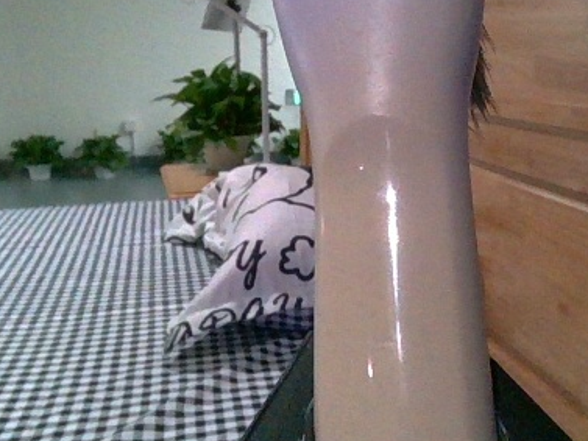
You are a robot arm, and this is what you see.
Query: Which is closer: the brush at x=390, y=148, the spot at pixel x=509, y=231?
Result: The brush at x=390, y=148
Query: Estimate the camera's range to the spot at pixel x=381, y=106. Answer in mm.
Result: Approx. 89 millimeters
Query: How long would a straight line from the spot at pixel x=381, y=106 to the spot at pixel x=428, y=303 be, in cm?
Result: Approx. 3 centimeters
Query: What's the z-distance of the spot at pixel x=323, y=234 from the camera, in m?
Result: Approx. 0.09 meters
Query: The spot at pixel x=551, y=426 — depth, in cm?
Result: Approx. 7 centimeters
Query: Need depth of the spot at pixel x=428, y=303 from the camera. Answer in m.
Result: Approx. 0.08 meters
